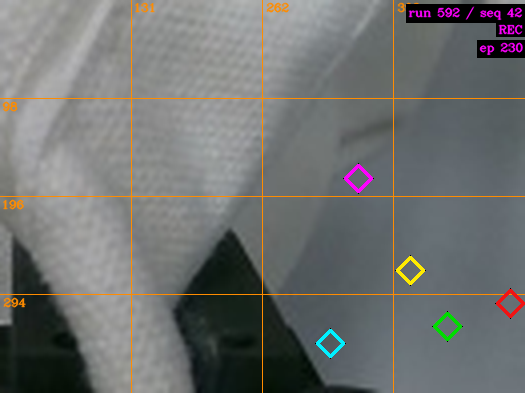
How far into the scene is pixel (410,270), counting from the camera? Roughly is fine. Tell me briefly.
About 139 mm from the camera.
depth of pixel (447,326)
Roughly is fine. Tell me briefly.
Maybe 135 mm.
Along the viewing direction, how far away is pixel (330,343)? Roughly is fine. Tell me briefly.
Roughly 133 mm.
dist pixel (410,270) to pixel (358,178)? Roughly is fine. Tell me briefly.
approx 16 mm
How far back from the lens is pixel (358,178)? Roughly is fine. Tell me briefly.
141 mm or so.
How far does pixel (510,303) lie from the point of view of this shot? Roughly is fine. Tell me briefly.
The camera is 138 mm from pixel (510,303).
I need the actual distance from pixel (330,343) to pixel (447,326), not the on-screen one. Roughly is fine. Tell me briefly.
Looks like 17 mm.
